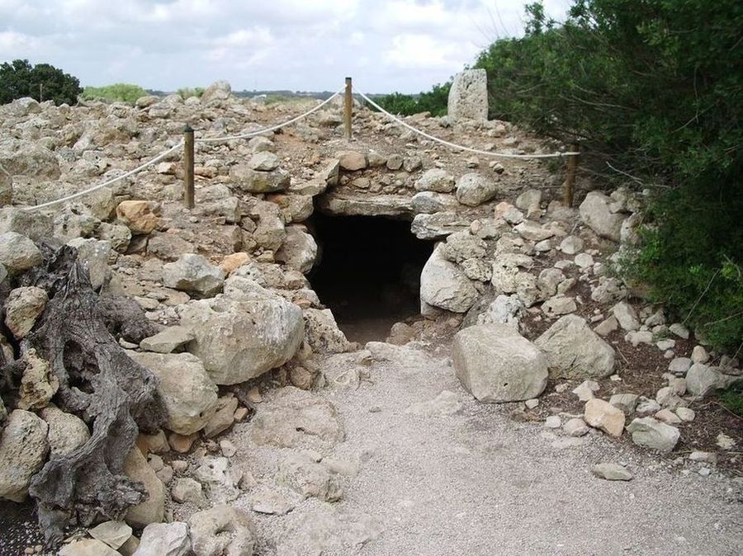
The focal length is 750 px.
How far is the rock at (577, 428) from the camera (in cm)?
401.9
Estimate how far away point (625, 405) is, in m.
4.03
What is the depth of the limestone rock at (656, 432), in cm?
371.2
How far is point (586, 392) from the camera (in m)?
4.20
